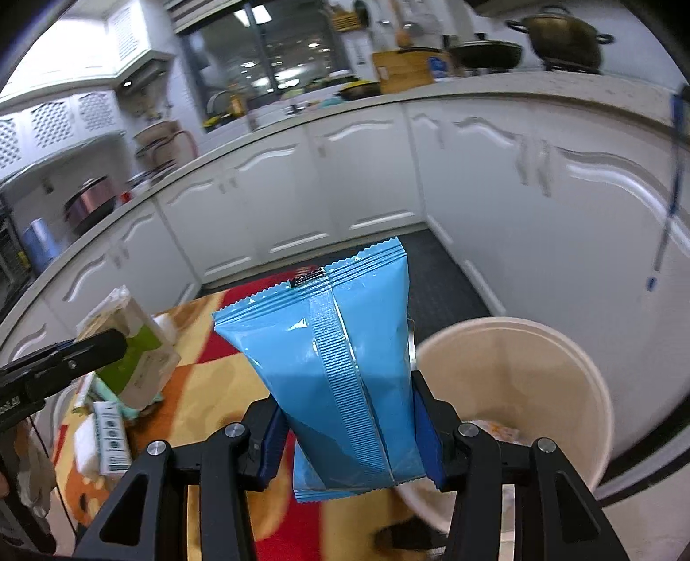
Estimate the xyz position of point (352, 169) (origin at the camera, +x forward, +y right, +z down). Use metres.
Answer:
(1.250, 0.037, -0.539)

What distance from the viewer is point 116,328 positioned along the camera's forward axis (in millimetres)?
118

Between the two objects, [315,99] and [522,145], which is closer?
[522,145]

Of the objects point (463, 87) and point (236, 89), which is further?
point (236, 89)

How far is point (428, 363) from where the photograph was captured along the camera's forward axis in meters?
0.314

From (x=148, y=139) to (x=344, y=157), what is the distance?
4.440 feet

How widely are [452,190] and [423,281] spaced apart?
0.397 meters

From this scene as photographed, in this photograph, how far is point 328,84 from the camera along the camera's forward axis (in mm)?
1455

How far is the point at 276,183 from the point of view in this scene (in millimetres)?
1265

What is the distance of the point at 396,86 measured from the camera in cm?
118.1

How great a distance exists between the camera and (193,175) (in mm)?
1183

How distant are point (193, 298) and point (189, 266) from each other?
202mm

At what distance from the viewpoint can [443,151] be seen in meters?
0.843

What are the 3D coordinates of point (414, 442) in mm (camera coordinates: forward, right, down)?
(96, 29, 66)

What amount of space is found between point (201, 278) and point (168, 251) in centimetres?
31.0

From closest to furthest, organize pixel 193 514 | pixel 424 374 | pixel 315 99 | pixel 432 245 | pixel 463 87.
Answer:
pixel 193 514 < pixel 424 374 < pixel 463 87 < pixel 432 245 < pixel 315 99

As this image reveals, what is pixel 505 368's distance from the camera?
33.0 cm

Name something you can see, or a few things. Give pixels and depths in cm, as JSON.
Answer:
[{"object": "bin", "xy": [560, 348], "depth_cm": 24.9}, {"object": "blue snack bag", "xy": [343, 371], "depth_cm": 9.0}]
